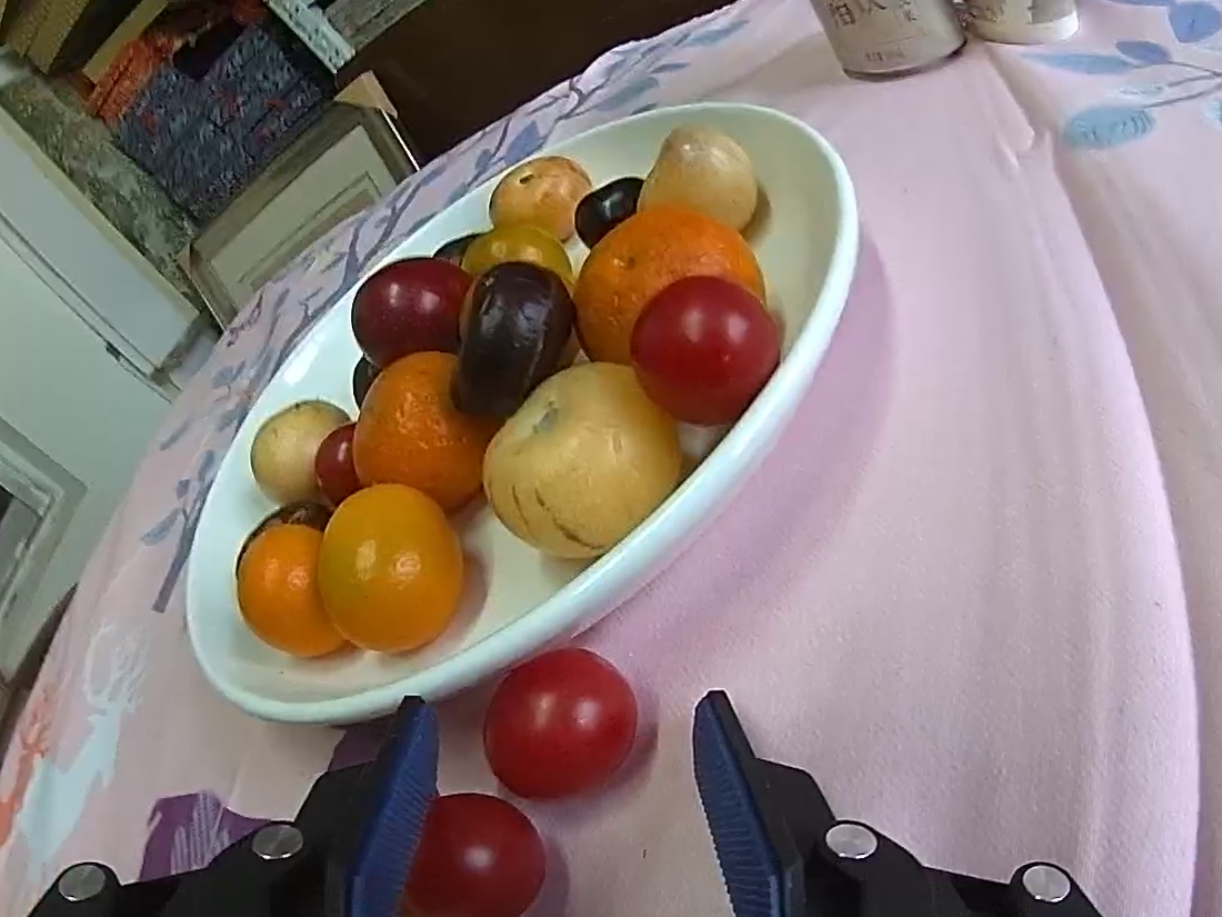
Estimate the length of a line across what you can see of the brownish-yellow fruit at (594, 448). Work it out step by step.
Real size ≈ 3.8 cm
Edge pixels: (512, 531), (647, 397)
Size in the image = sqrt((647 - 512)^2 + (531 - 397)^2) = 190 px
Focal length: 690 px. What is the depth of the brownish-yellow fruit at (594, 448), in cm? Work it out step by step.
Depth = focal length * real size / size in the image = 690 * 3.8 / 190 = 13.8 cm
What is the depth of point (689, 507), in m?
0.11
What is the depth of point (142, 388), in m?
1.26
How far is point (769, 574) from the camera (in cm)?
13.7
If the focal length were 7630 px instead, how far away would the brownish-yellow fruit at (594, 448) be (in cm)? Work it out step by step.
Depth = focal length * real size / size in the image = 7630 * 3.8 / 190 = 152.6 cm
